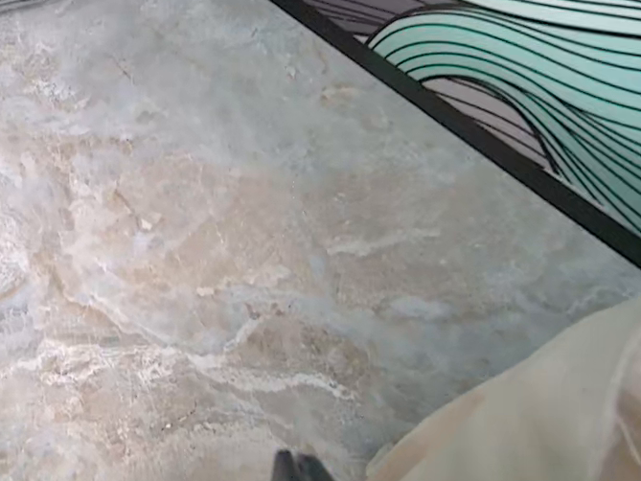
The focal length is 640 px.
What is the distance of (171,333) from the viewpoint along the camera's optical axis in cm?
38.4

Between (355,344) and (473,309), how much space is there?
3.16 inches

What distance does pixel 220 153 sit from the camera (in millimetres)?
450

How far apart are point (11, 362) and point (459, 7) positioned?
0.380 m

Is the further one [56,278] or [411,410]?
[411,410]

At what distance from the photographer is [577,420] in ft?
0.530

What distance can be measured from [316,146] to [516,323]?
0.154 meters

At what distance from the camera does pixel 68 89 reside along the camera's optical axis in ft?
1.426

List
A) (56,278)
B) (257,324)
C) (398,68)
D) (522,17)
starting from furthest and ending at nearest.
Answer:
1. (398,68)
2. (522,17)
3. (257,324)
4. (56,278)

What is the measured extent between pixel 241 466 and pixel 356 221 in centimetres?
16.6

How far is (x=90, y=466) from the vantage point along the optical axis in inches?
13.37

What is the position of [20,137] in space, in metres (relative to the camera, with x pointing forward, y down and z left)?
(0.407, -0.063, 0.201)

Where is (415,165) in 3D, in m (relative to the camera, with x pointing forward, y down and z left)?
(0.493, -0.051, -0.060)

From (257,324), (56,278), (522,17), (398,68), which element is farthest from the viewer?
(398,68)

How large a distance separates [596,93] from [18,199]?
383 millimetres

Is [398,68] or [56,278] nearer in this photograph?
[56,278]

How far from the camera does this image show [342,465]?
1.266 ft

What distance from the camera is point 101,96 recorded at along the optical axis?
0.441 meters

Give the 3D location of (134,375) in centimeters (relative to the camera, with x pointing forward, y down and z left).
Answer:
(36.7, 7.2, 10.4)

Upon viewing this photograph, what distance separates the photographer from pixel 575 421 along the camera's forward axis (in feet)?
0.529

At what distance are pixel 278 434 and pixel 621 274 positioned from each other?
9.78 inches

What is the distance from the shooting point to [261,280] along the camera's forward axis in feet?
1.370
